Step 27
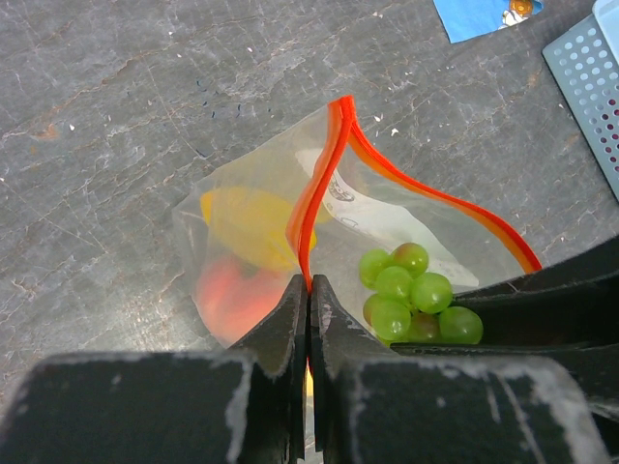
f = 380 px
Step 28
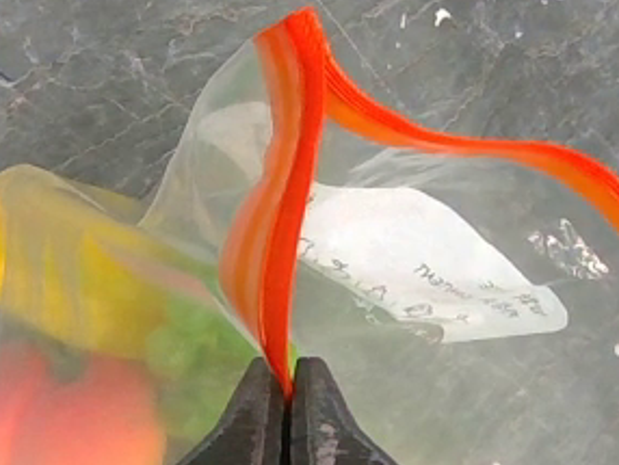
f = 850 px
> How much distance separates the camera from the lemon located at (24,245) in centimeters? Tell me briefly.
Maybe 35.6 cm.
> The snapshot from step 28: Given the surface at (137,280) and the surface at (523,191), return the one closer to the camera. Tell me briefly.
Should be the surface at (137,280).
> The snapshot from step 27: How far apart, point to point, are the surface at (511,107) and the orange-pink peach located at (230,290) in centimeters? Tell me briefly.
roughly 42.4 cm
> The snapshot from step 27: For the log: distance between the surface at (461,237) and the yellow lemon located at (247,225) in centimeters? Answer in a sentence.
I'd say 25.6 cm.
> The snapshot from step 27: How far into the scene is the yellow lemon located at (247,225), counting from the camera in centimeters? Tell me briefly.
About 38.0 cm.
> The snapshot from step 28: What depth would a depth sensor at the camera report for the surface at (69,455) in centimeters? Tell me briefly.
About 35.2 cm from the camera.
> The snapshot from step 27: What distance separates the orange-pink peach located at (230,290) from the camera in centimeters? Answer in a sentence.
It's about 37.0 cm away.
